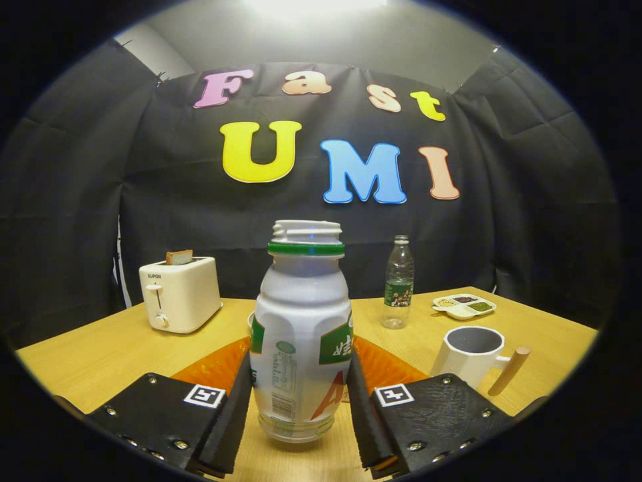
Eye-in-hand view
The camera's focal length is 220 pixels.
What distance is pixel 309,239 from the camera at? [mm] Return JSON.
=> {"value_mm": 101}
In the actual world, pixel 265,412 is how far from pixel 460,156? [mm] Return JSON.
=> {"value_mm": 1285}
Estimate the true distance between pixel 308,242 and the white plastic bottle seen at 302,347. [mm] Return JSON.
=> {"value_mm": 57}
